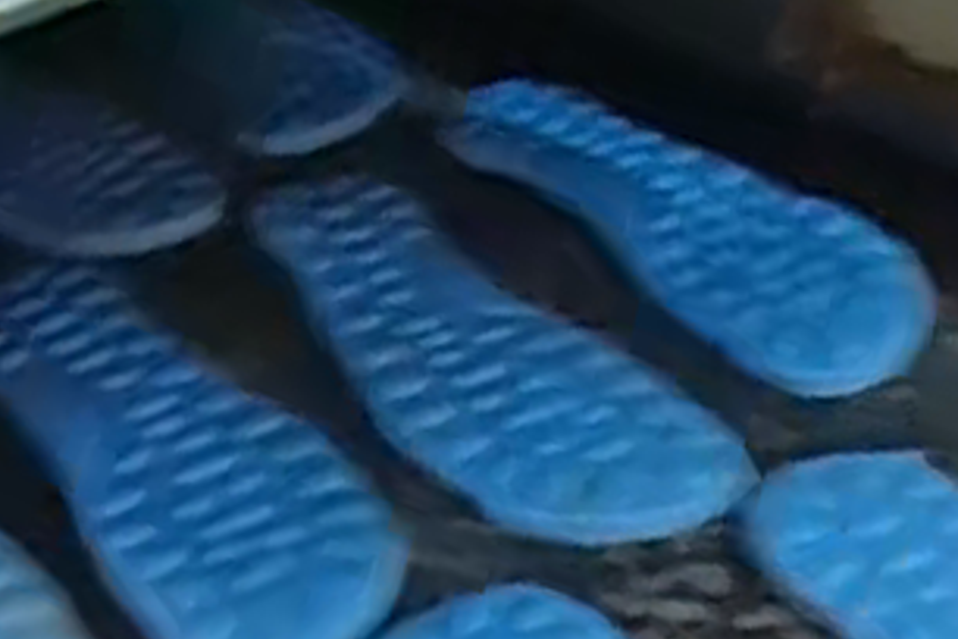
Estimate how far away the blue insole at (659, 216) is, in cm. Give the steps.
Edges: (444, 110), (922, 351)
True size ≈ 20.4 cm
Size in the image = √((922 − 444)² + (351 − 110)²) = 535 px
Focal length ≈ 2130 px
Depth = focal length × true size / size in the image = 2130 × 20.4 / 535 = 81.2 cm
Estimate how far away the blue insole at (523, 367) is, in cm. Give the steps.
Edges: (250, 209), (694, 528)
True size ≈ 19.3 cm
Size in the image = √((694 − 250)² + (528 − 209)²) = 547 px
Depth = focal length × true size / size in the image = 2130 × 19.3 / 547 = 75.2 cm
